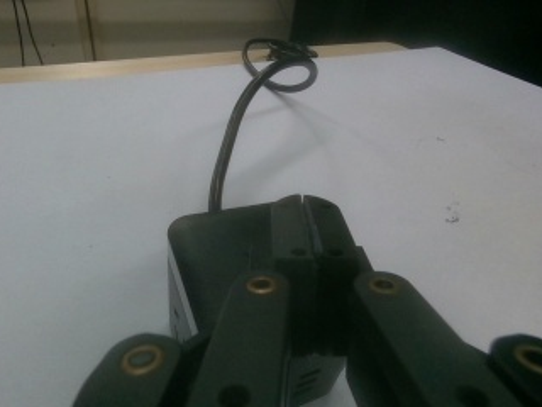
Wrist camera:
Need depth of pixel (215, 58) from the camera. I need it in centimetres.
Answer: 46.0 cm.
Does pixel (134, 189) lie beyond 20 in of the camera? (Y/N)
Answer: N.
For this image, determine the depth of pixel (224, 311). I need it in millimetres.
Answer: 65 mm.
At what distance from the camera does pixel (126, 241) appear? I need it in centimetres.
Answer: 19.7 cm.
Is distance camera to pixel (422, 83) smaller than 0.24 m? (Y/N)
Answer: N.
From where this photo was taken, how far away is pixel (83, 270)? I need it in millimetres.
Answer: 179 mm.
